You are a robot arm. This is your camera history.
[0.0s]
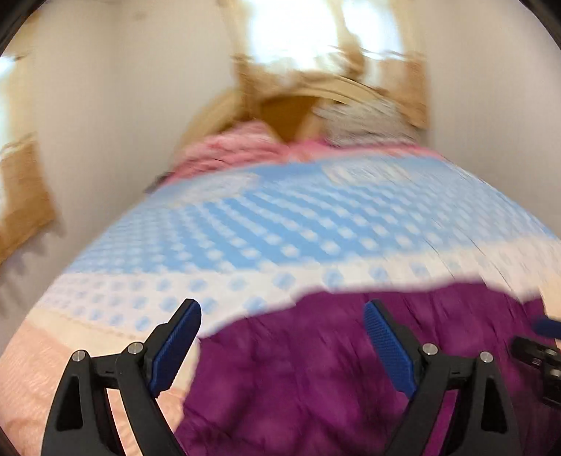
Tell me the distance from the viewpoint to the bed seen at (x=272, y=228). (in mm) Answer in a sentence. The distance from the camera to the bed seen at (x=272, y=228) is 490 mm.
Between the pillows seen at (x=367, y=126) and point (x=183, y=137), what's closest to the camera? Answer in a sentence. In this photo, of the pillows seen at (x=367, y=126) and point (x=183, y=137), the one closer to the camera is the pillows seen at (x=367, y=126).
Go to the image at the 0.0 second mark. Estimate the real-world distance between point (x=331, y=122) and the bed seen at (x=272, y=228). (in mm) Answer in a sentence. The distance from point (x=331, y=122) to the bed seen at (x=272, y=228) is 1076 mm.
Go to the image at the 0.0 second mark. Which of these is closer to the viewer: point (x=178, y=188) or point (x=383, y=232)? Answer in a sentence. Looking at point (x=178, y=188) and point (x=383, y=232), what sits nearer the lens is point (x=383, y=232).
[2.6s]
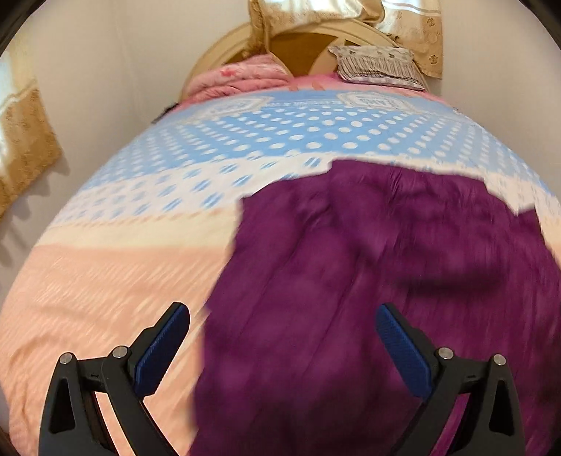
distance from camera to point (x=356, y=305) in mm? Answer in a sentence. Seen from the camera, point (x=356, y=305) lies at a depth of 157 mm.
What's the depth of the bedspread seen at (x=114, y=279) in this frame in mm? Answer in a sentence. The bedspread seen at (x=114, y=279) has a depth from the camera of 234 mm.
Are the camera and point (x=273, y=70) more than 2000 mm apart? Nope
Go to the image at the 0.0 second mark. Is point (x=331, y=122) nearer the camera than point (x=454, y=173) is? Nope
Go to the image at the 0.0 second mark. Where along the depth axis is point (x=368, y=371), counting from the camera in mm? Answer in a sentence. The image puts point (x=368, y=371) at a depth of 174 mm.
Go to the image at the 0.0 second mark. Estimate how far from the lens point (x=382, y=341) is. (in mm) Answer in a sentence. The camera sees point (x=382, y=341) at a depth of 81 mm.
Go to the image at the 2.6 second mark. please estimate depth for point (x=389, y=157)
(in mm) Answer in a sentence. The range from the camera to point (x=389, y=157) is 374 mm.
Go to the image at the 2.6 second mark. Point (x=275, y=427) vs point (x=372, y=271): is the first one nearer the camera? Yep
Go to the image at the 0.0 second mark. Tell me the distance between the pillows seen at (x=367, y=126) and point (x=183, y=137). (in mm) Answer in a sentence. The estimated distance from point (x=183, y=137) to the pillows seen at (x=367, y=126) is 1340 mm.
